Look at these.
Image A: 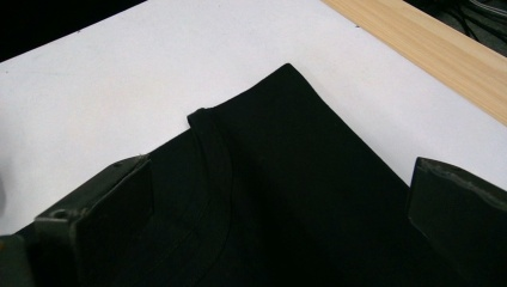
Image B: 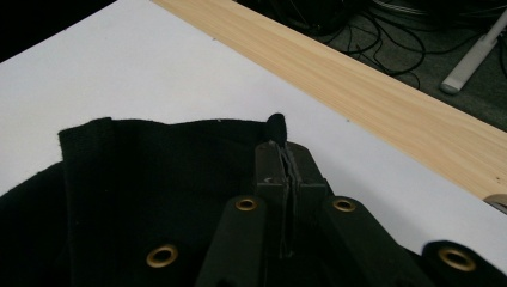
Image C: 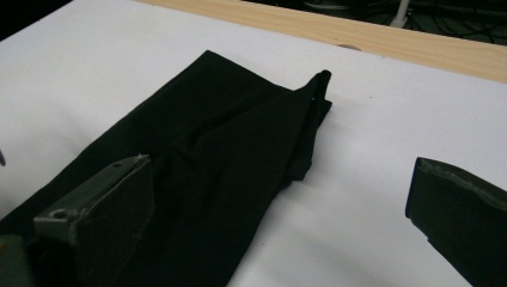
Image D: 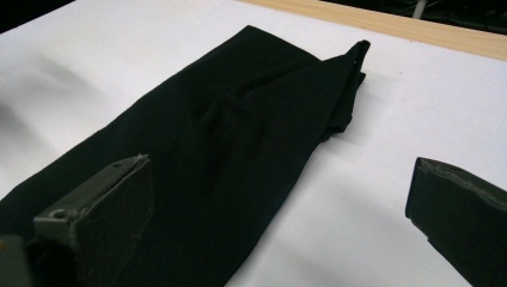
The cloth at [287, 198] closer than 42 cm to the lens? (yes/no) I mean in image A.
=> Yes.
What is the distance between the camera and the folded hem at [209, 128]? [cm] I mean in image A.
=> 21.7
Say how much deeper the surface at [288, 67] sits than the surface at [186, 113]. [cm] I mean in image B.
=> 5.2
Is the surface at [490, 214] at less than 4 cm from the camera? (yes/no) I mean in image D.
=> No.
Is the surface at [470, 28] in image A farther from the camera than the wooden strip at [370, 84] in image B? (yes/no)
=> Yes.
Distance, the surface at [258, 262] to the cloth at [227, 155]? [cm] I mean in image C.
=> 8.5
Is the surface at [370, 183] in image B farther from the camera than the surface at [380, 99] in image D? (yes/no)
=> No.
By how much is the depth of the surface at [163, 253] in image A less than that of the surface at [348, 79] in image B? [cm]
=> 13.1
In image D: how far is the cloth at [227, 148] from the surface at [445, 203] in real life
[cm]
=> 18.2
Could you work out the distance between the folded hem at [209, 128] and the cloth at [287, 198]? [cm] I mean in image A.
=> 8.6
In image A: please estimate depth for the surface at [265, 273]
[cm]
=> 16.0
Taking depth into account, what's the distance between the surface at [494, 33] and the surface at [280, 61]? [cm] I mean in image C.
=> 152.5
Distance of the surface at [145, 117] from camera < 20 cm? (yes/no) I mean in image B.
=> No.
